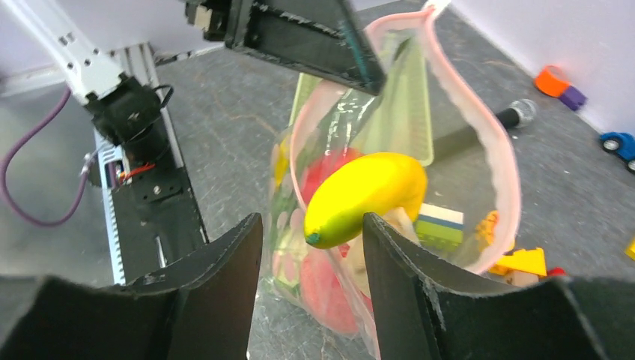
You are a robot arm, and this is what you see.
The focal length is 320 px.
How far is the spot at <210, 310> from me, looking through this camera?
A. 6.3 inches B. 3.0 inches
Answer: B.
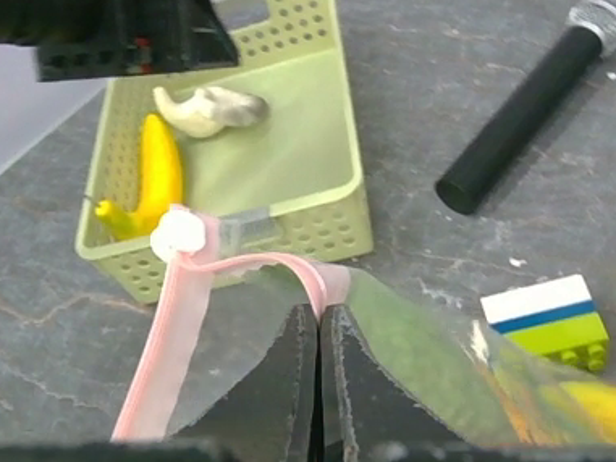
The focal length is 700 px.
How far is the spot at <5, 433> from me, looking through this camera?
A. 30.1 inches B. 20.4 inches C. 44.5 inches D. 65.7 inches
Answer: B.
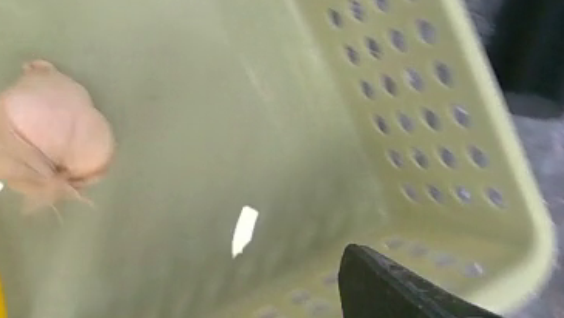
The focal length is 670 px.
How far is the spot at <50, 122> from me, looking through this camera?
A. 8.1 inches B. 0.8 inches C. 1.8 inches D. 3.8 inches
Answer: A.
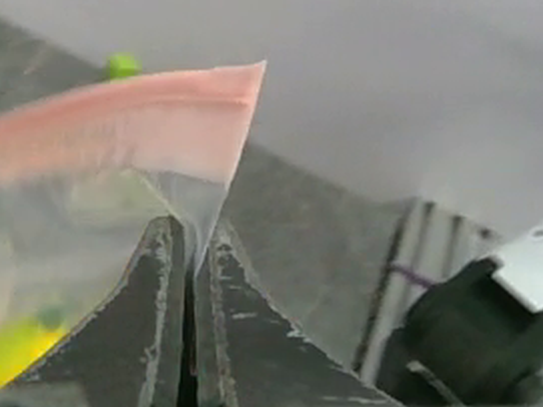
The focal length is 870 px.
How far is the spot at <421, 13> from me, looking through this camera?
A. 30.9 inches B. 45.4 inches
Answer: A.
